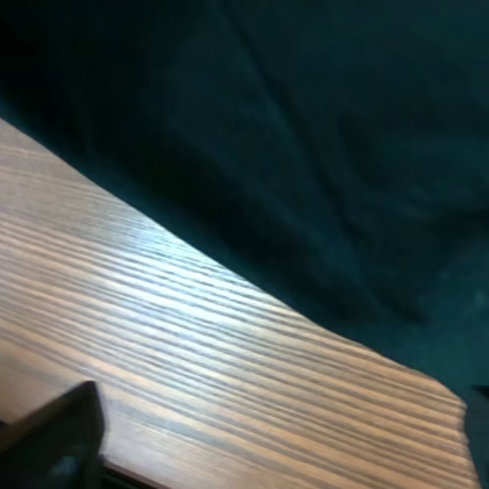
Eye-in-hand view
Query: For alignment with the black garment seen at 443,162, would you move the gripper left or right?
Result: Right
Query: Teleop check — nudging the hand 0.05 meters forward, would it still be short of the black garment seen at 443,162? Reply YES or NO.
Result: YES
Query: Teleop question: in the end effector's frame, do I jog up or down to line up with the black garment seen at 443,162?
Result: Up
